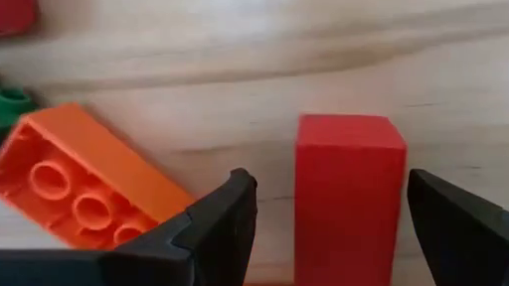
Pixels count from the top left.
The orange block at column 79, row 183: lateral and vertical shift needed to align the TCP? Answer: Left by 82 millimeters, up by 5 millimeters
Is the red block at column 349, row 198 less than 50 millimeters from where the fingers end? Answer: Yes
